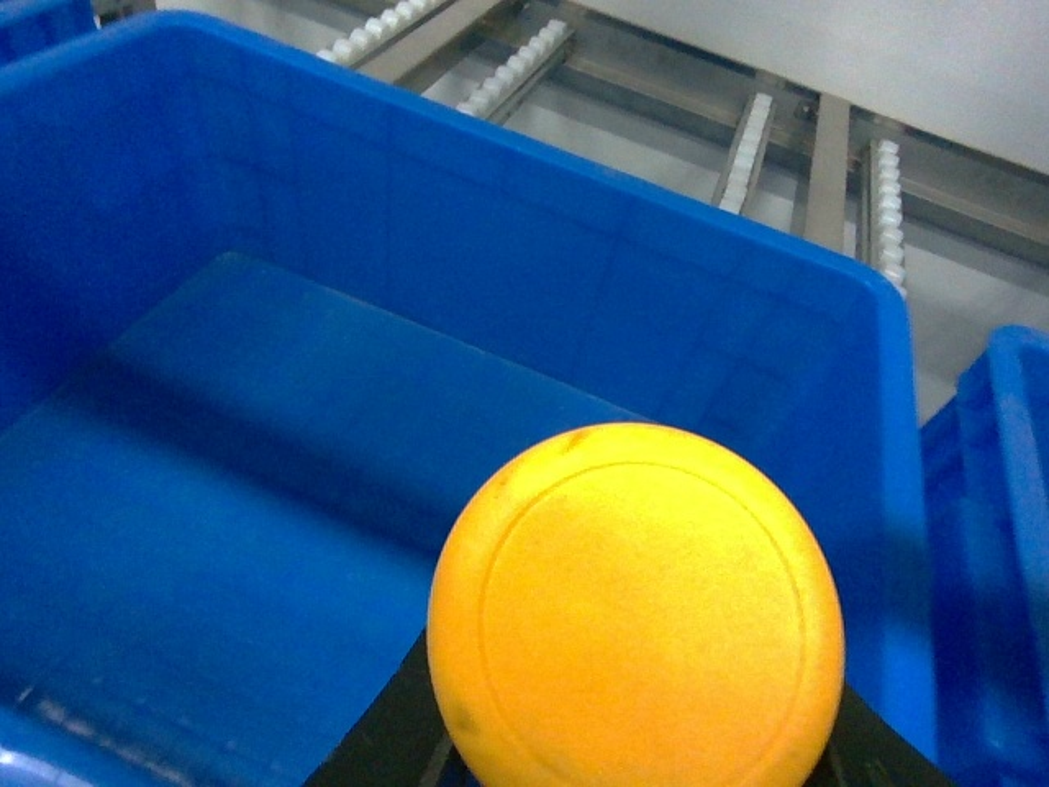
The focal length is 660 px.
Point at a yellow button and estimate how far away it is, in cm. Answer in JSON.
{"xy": [638, 609], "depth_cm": 6.3}
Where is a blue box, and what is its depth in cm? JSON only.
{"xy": [494, 164], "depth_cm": 34.3}
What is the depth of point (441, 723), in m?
0.06
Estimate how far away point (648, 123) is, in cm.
88.7
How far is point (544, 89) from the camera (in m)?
0.88
